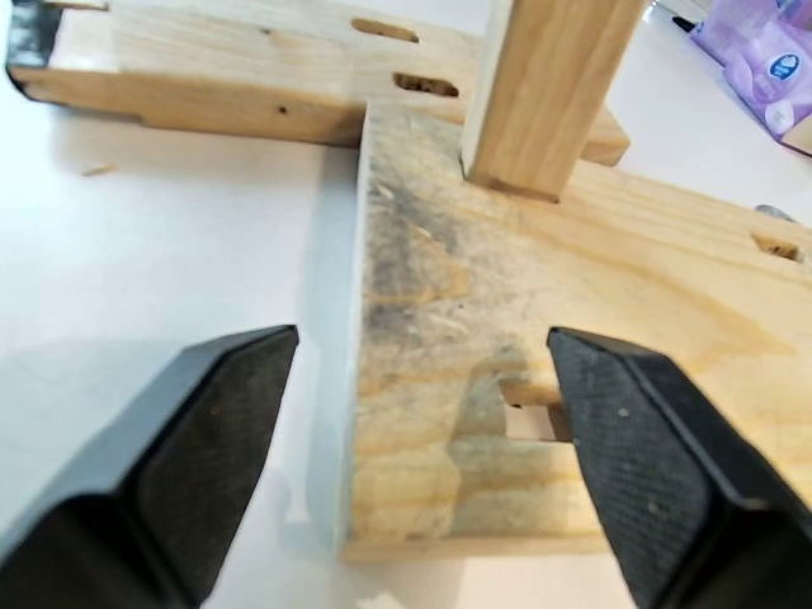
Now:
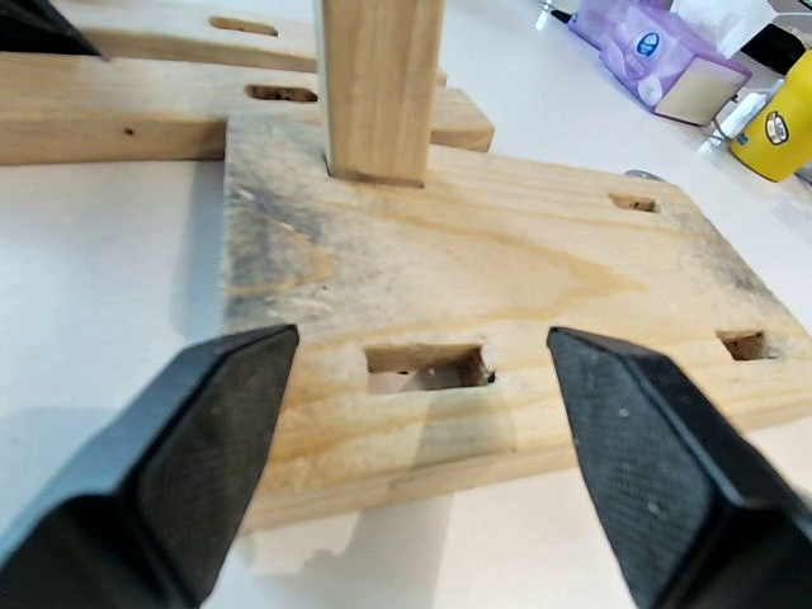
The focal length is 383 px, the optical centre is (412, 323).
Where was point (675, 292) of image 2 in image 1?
out of view
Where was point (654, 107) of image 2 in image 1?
[780, 135]
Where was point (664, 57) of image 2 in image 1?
[801, 83]
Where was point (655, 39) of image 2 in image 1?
[793, 62]
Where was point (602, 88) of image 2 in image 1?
[727, 107]
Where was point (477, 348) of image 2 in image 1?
hidden
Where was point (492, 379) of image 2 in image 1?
hidden
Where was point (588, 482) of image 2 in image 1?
on the gripper
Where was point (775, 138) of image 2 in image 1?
out of view
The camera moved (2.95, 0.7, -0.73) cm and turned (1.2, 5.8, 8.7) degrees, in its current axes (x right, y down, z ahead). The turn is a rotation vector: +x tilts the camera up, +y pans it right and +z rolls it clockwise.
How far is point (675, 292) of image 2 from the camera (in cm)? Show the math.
Same point in image 1: out of view, so can't triangulate
Depth by eye ≈ 15.4 cm
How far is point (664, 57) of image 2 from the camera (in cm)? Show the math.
Same point in image 1: (801, 83)
Lens distortion: too large to triangulate
Depth by eye ≈ 38.4 cm
